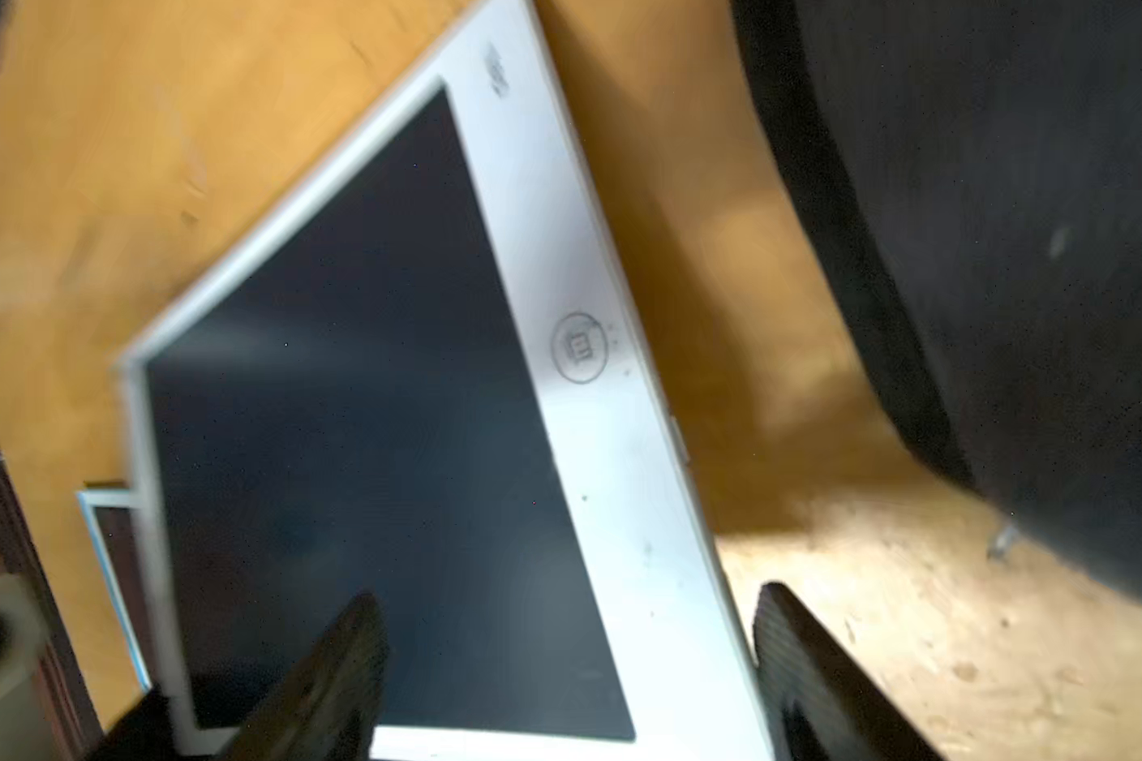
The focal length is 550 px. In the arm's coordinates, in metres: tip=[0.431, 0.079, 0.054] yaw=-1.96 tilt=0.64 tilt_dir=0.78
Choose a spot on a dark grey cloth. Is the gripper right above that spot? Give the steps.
Dark grey cloth: at (1073, 204)
Spot straight below the gripper: (612, 546)
Gap right in the picture ≈ 0.061 m
Gap up in the picture ≈ 0.067 m
Picture right, in the arm's axes = (cos(yaw), sin(yaw)) = (cos(-1.96), sin(-1.96)) = (-0.379, -0.925)
Picture up, in the arm's axes = (-sin(yaw), cos(yaw)) = (0.925, -0.379)
Move = gap right · picture right + gap up · picture up = 0.061 · (-0.379, -0.925) + 0.067 · (0.925, -0.379) = (0.039, -0.082) m
New position = tip + move = (0.431, 0.079) + (0.039, -0.082) = (0.470, -0.003) m
Distance to move = √(0.039² + (-0.082)²) = 0.091 m
Lined up (within 0.02 m)? 0.091 ≥ 0.02, so no
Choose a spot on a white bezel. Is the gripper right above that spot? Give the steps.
White bezel: at (608, 458)
Spot straight below the gripper: (612, 546)
Gap right in the picture ≈ -0.003 m
Gap up in the picture ≈ 0.017 m
Picture right, in the arm's axes = (cos(yaw), sin(yaw)) = (cos(-1.96), sin(-1.96)) = (-0.379, -0.925)
Picture up, in the arm's axes = (-sin(yaw), cos(yaw)) = (0.925, -0.379)
Move = gap right · picture right + gap up · picture up = -0.003 · (-0.379, -0.925) + 0.017 · (0.925, -0.379) = (0.017, -0.004) m
New position = tip + move = (0.431, 0.079) + (0.017, -0.004) = (0.448, 0.075) m
Distance to move = √(0.017² + (-0.004)²) = 0.017 m
Lined up (within 0.02 m)? 0.017 < 0.02, so yes
